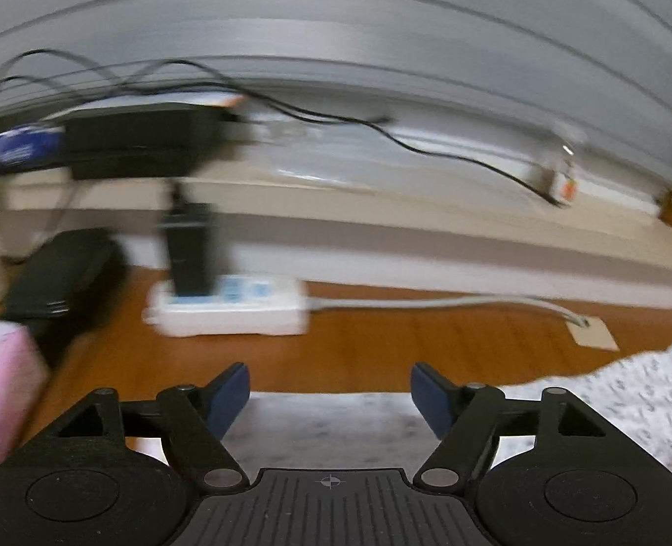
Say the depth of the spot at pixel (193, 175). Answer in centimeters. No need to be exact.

~27 centimeters.

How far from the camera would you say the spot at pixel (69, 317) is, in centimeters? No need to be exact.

~23 centimeters.

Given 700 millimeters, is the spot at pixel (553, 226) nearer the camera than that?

Yes.

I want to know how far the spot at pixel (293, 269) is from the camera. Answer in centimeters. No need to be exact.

~35 centimeters.

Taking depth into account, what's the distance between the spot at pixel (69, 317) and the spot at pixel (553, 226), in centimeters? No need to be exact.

~41 centimeters.

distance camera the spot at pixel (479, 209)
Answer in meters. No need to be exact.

~0.28 meters.

